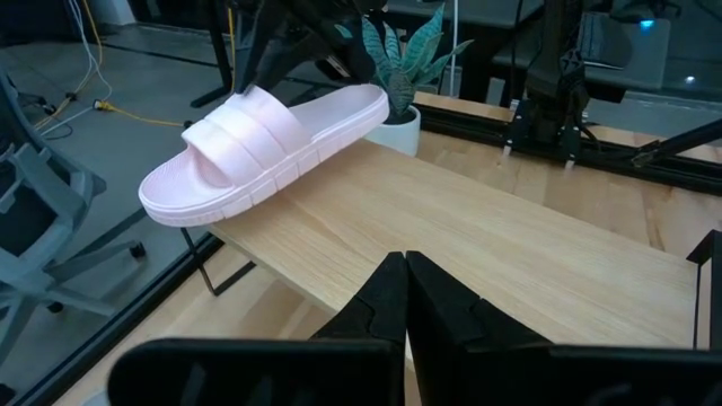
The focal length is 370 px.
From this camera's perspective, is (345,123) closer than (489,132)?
Yes

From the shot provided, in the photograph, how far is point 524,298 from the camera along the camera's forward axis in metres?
0.263

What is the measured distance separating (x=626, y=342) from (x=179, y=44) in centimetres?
505.6

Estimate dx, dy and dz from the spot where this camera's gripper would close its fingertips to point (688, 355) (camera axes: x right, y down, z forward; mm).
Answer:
(21, -5, -74)

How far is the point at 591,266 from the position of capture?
28.5 centimetres

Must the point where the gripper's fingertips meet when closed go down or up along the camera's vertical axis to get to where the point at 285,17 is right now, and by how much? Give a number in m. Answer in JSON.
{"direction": "up", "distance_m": 0.175}

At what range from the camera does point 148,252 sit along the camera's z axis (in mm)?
1764

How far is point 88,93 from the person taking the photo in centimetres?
319.0

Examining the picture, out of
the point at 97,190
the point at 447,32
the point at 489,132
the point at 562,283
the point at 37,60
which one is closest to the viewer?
the point at 562,283

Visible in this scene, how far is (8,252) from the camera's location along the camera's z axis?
1.000 metres

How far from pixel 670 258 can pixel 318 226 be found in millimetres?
289

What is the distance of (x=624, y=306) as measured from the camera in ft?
0.842

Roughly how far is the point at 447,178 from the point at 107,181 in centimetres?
243.1

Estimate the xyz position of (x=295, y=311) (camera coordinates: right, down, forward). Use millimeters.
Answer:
(-80, 123, 424)

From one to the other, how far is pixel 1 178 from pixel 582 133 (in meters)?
1.454

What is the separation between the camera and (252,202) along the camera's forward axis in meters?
0.300

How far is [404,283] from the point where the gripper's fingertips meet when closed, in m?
0.024

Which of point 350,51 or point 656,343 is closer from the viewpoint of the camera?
point 656,343

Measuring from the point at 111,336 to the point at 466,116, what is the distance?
0.710m

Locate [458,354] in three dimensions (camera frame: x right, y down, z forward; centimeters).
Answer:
(1.6, 2.5, 6.0)

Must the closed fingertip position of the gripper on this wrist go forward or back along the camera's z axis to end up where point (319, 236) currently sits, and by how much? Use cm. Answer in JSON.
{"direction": "forward", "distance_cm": 20.1}

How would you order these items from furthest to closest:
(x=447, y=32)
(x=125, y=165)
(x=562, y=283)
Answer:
1. (x=125, y=165)
2. (x=447, y=32)
3. (x=562, y=283)

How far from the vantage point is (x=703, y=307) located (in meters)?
0.247

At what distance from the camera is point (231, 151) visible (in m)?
0.289

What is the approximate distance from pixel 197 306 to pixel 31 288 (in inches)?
40.89

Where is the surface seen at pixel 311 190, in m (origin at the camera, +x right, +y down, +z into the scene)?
(-0.051, -0.016, 0.360)

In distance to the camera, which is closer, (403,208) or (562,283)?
(562,283)
